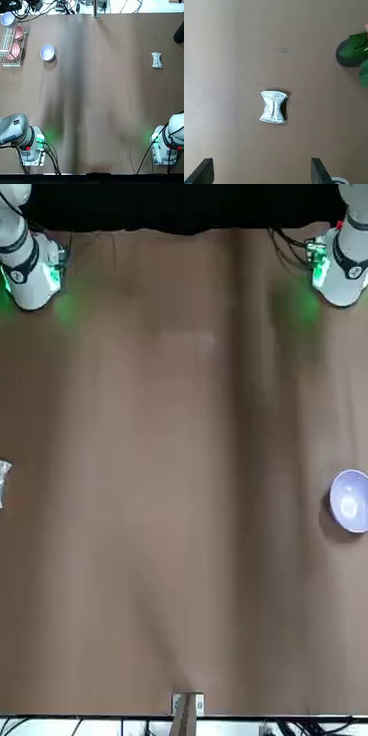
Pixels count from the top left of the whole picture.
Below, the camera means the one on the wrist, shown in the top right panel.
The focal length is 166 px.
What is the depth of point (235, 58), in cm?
58.1
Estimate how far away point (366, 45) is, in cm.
29.6
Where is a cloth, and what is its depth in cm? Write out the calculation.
Pixel: (273, 107)
Edges: (272, 122), (274, 91)
Apparent size = sqrt((274 - 272)^2 + (122 - 91)^2) = 31 px
True size ≈ 11.4 cm
Depth = focal length * true size / apparent size = 166 * 11.4 / 31 = 61.0 cm
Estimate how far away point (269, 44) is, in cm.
57.3
